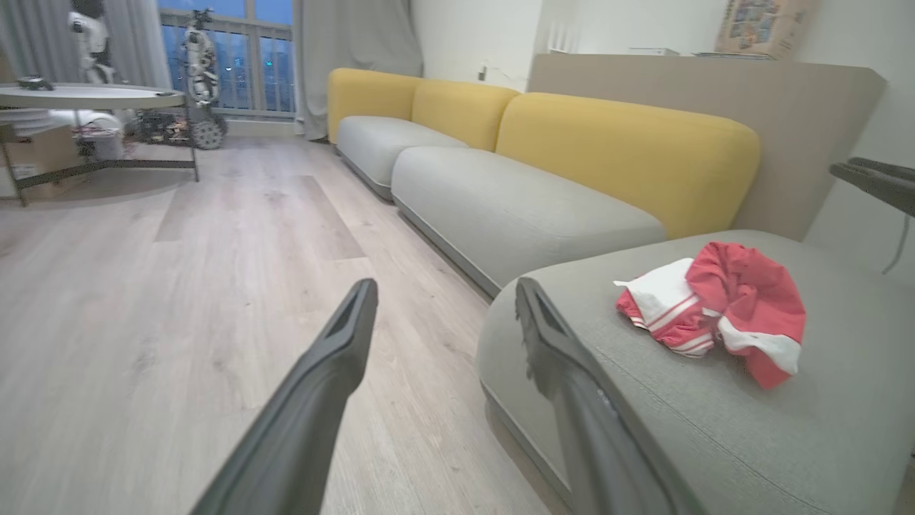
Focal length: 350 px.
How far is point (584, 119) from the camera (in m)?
1.463
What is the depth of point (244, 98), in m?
3.198
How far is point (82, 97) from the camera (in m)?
1.346
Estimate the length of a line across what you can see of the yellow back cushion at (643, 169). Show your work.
True span ≈ 115.0 cm
Opposite edges: (497, 147), (749, 186)
Span in the image = √((749 - 497)² + (186 - 147)²) = 255 px
